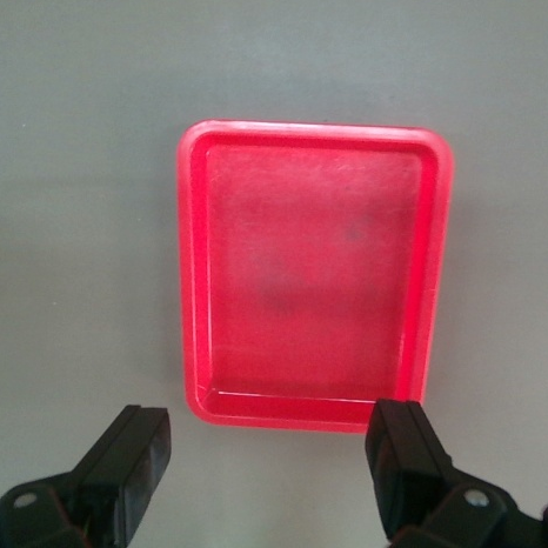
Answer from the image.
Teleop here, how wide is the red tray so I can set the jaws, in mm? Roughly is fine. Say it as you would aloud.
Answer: Two hundred sixty-three millimetres
